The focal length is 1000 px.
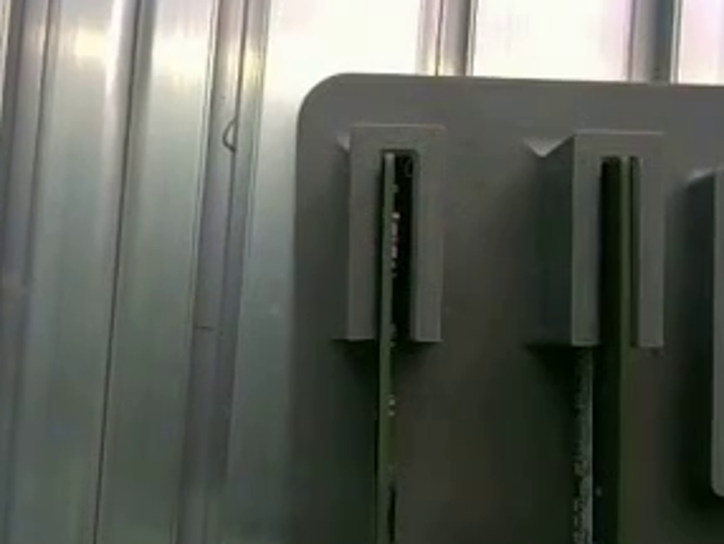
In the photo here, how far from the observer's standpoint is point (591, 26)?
196 mm

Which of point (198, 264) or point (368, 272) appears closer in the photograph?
point (368, 272)

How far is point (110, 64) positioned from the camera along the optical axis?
19.1cm

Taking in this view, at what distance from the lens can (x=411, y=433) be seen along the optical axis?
0.18 metres

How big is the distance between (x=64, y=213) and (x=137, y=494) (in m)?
0.06

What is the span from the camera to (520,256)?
0.19 m

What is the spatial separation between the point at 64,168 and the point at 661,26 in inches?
4.73

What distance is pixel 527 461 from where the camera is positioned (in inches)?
7.18

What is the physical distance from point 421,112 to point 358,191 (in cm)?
3.0

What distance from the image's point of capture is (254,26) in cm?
19.5

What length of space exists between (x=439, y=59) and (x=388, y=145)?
0.04 metres

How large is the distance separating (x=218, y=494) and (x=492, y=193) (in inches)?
3.00

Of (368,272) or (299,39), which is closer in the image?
(368,272)

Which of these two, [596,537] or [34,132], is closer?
[596,537]

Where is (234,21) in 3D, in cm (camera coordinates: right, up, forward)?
(-2.5, 4.9, 19.5)

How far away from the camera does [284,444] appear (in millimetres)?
185

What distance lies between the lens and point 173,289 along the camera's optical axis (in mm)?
189

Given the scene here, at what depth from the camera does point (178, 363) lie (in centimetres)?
18.8

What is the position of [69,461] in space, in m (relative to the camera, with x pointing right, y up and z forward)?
(-0.055, -0.036, 0.185)

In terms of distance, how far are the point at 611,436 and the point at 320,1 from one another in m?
0.10

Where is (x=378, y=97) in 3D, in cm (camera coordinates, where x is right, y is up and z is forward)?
(0.3, 3.3, 18.8)
